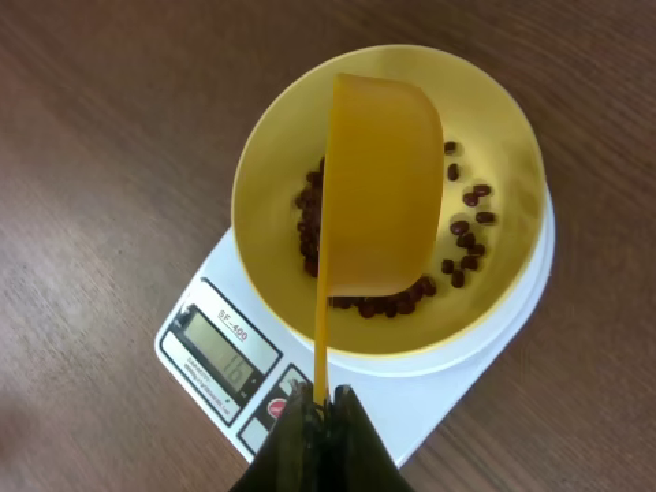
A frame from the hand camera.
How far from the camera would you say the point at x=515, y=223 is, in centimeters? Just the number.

16.7

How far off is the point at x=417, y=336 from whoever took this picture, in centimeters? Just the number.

16.8

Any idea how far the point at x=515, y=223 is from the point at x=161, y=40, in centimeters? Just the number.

28.7

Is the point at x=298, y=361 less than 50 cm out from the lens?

Yes

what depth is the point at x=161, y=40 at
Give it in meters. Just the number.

0.324

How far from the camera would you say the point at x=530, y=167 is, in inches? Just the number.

6.0

